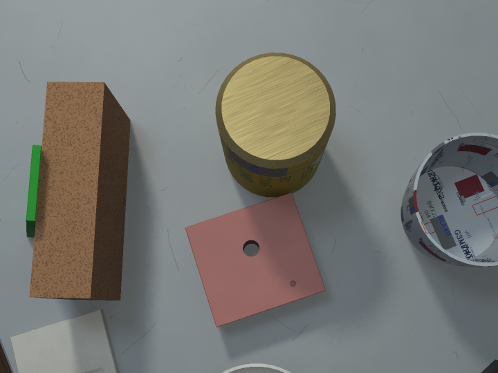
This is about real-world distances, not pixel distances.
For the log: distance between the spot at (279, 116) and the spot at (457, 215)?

17.5 centimeters.

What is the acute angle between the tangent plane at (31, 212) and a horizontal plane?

20 deg.

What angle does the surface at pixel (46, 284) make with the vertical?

90 deg.

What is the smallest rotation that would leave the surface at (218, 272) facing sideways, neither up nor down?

90 deg.

